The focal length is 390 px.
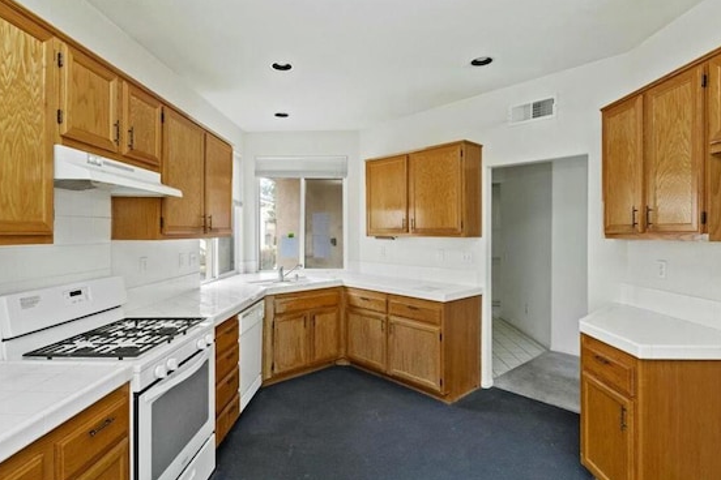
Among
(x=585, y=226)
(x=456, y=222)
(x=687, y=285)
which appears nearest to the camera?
(x=687, y=285)

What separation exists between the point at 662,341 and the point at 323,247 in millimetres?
3433

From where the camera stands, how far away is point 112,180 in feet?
5.53

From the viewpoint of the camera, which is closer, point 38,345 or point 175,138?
point 38,345

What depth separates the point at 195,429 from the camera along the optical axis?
6.92ft

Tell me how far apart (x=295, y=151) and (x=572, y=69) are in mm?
2915

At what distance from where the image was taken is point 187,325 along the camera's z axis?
2194 millimetres

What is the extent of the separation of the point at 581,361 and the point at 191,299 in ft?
9.00

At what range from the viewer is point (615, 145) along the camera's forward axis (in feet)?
8.31

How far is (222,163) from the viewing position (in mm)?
3251

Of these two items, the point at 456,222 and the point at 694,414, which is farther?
the point at 456,222

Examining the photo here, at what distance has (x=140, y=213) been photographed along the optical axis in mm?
2376

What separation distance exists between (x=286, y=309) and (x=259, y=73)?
6.81ft

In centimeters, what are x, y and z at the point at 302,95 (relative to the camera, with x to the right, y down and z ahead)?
(-54, -132, 354)

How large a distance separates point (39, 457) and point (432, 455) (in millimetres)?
2163

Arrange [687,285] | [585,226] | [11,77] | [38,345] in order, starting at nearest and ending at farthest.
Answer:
1. [11,77]
2. [38,345]
3. [687,285]
4. [585,226]

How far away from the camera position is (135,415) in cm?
162

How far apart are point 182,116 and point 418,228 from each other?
2.24m

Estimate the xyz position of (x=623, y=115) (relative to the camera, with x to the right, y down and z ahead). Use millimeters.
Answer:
(1609, -768, 2455)

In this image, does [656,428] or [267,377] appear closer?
[656,428]

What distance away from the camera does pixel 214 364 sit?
243cm

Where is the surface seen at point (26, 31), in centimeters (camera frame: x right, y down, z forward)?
(-126, -79, 142)

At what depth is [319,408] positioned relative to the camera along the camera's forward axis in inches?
125
